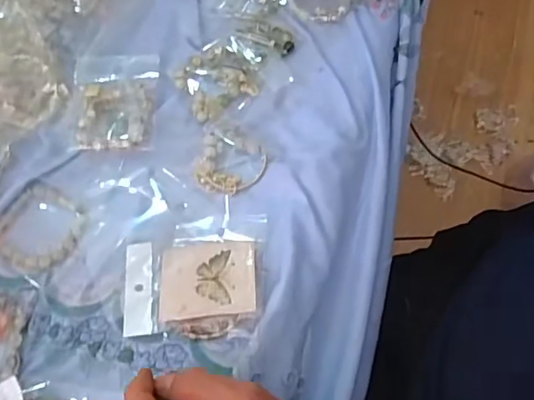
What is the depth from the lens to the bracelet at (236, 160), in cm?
43.2
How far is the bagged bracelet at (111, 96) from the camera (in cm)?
45.0
